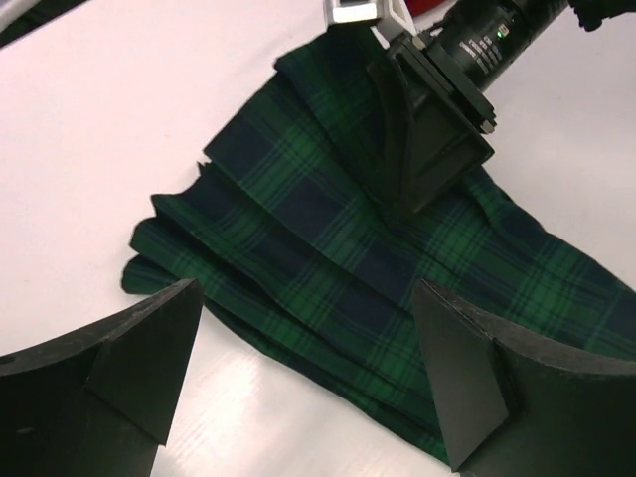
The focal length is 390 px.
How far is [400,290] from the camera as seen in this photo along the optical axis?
12.46 inches

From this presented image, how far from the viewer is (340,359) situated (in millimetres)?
308

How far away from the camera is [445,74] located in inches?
10.06

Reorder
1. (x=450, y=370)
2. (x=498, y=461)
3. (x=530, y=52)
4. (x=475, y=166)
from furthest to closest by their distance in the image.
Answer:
1. (x=530, y=52)
2. (x=475, y=166)
3. (x=450, y=370)
4. (x=498, y=461)

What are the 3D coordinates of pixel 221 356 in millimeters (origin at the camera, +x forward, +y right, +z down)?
(325, -83, 94)

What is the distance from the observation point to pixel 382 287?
31.6 cm

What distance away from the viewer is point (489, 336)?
88 mm

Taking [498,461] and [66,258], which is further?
[66,258]

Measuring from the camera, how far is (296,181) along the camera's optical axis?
0.34 metres

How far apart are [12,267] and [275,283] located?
23.7 centimetres

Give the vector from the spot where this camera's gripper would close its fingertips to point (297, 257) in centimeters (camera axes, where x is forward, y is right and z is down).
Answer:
(18.0, -1.4, -0.5)

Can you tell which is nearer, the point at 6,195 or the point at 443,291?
the point at 443,291

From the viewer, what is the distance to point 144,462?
105 millimetres

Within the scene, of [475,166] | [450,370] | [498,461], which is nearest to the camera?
[498,461]

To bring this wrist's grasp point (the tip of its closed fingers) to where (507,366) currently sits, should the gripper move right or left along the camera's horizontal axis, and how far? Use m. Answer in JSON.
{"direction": "right", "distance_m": 0.043}

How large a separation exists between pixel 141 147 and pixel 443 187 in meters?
0.29

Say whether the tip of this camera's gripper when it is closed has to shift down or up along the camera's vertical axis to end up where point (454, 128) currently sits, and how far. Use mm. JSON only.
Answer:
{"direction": "up", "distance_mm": 98}

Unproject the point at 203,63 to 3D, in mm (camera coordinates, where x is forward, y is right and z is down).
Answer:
(421, -128, -197)

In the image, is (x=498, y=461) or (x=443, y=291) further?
(x=443, y=291)

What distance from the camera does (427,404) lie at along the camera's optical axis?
0.995 feet

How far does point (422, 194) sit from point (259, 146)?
0.15m

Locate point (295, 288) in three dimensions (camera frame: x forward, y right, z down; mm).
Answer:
(319, -21, 36)

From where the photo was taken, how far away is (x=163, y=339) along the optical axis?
4.63 inches

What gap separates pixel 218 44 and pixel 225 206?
0.21 metres

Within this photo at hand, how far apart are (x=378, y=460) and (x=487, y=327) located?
26.1cm

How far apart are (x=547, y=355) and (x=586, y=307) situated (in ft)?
1.01

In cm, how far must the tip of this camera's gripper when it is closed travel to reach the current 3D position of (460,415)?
7.0
